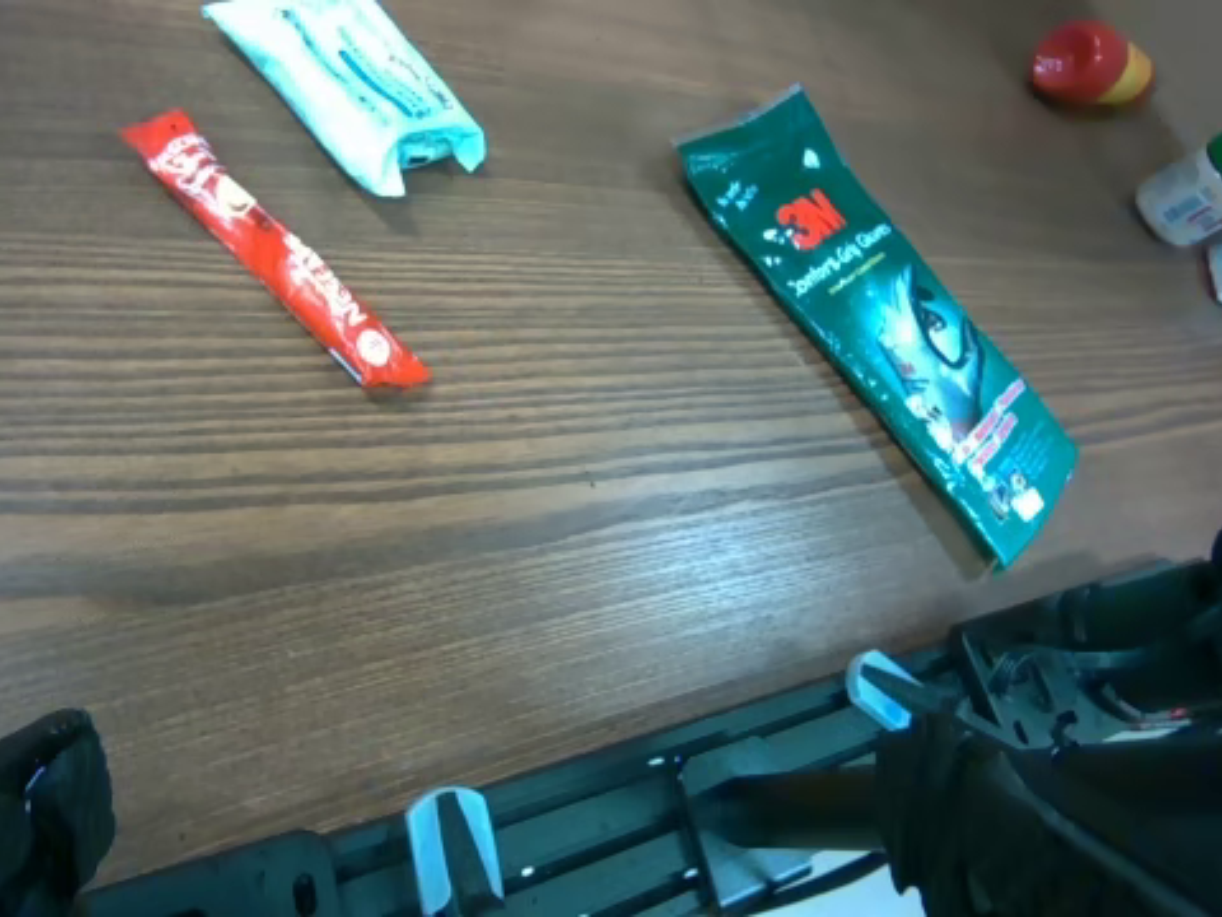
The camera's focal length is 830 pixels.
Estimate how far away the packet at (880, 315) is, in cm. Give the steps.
Actual size ≈ 28.8 cm
Opposite edges: (734, 125), (1040, 523)
Apparent size = sqrt((1040 - 734)^2 + (523 - 125)^2) = 502 px
Depth = focal length * actual size / apparent size = 830 * 28.8 / 502 = 47.6 cm
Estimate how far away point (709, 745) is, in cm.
32.0
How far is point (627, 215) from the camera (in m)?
0.44
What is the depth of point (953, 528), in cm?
44.5
